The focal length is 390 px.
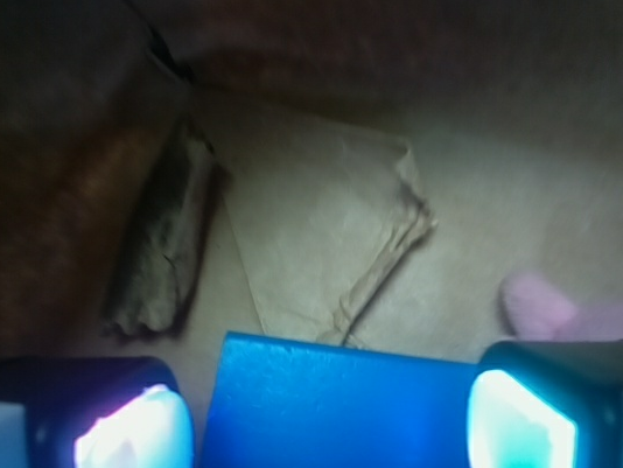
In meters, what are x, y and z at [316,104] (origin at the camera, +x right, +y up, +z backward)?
(0.002, 0.041, -0.122)

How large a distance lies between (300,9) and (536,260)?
9.3cm

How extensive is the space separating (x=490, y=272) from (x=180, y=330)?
0.087 m

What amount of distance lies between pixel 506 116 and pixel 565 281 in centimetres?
4.7

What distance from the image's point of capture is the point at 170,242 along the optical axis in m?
0.113

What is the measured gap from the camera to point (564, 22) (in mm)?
91

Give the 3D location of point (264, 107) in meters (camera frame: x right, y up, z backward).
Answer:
(-0.015, 0.041, -0.126)

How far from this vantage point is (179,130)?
0.126m

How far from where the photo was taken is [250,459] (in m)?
0.083

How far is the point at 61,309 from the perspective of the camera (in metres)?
0.115

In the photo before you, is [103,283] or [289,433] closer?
[289,433]

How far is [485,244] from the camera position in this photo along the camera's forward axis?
101 mm

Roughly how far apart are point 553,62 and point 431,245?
57 mm

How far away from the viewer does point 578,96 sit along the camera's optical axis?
0.098 m

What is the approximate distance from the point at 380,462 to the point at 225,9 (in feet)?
0.412

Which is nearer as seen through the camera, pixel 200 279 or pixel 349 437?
pixel 349 437

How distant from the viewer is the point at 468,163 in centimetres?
10.8

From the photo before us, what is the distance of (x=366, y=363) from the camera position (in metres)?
0.084

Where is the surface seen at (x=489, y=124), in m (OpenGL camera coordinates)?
(0.050, 0.031, -0.107)

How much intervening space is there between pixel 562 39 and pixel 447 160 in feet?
0.135

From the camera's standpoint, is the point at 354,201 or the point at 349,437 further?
the point at 354,201
